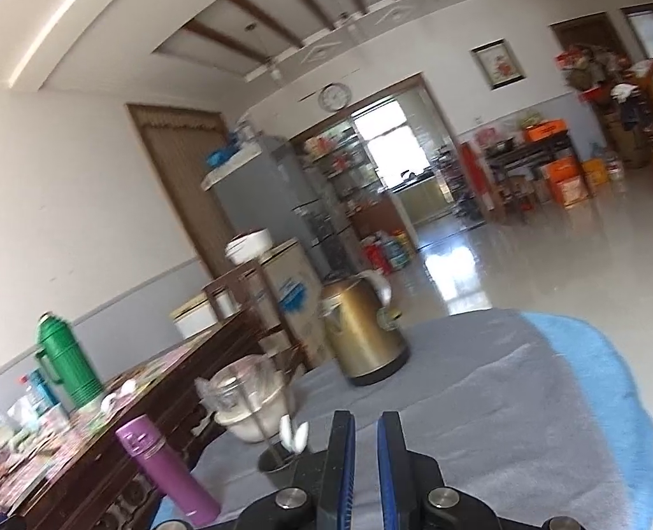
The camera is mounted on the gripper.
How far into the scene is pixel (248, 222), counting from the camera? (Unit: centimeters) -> 337.0 centimeters
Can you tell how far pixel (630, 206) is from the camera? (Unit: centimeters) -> 258.9 centimeters
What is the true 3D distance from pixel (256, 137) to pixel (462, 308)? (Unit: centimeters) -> 217.8 centimeters
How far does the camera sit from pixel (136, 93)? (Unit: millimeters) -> 2912 millimeters
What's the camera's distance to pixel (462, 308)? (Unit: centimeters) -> 249.7 centimeters
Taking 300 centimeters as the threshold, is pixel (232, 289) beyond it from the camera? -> No
